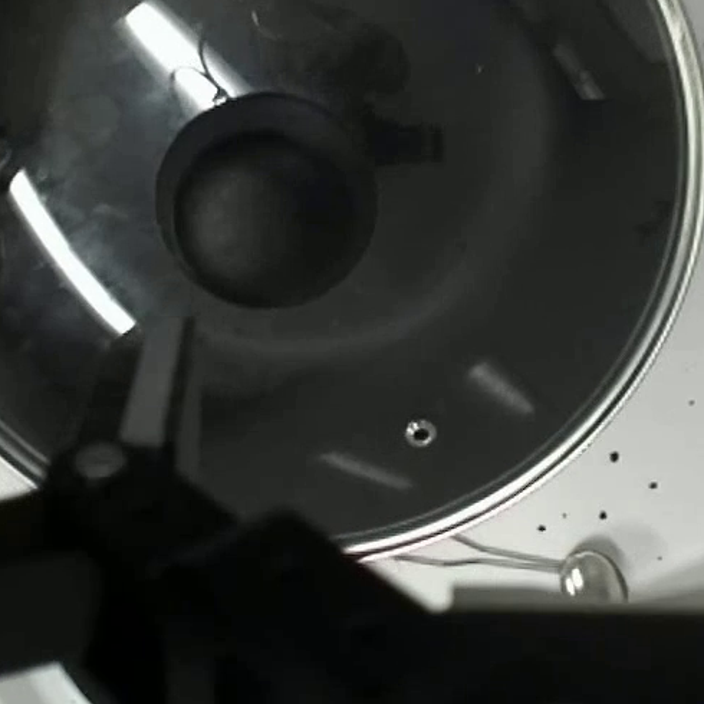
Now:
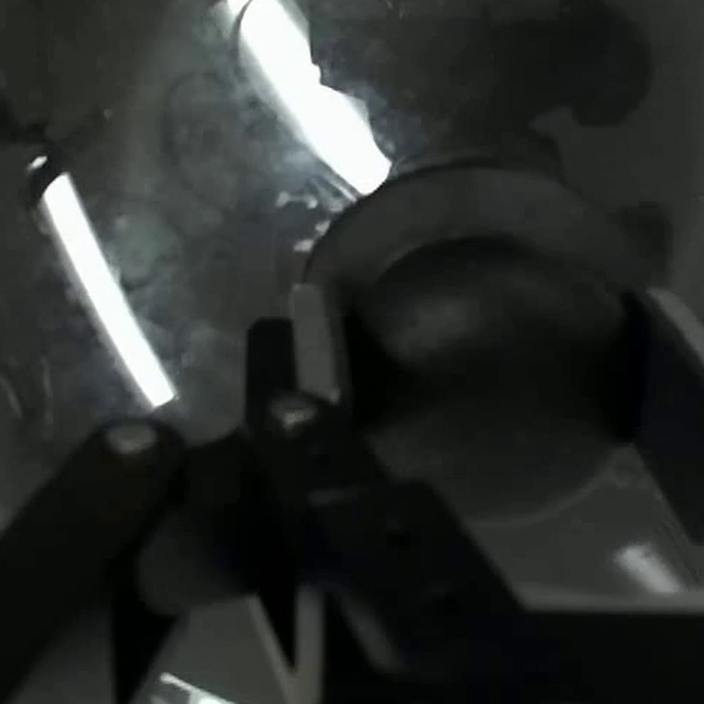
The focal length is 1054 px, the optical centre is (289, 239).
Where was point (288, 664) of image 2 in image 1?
on the gripper
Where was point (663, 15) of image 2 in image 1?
out of view
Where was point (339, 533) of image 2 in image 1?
on the gripper
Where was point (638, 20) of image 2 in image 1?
out of view
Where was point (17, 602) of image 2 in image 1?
on the gripper
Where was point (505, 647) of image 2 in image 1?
on the gripper
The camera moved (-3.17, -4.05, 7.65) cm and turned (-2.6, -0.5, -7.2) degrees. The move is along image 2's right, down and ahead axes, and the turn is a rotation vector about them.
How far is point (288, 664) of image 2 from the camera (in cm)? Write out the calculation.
Match in image 1: it moves with the camera, so can't triangulate
Depth by eye ≈ 11.9 cm
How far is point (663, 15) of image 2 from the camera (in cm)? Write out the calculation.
Match in image 1: out of view, so can't triangulate
Depth by eye ≈ 31.5 cm
